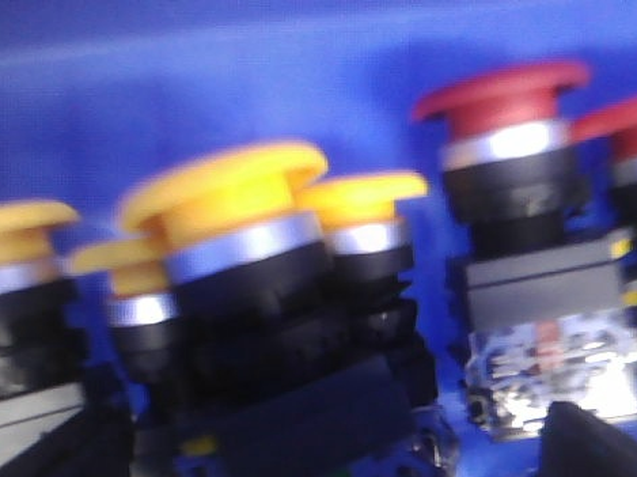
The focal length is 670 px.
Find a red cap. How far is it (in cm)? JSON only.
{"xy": [495, 101], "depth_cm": 13.2}
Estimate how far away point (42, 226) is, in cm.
13.9
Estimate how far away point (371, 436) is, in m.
0.11
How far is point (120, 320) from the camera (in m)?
0.13
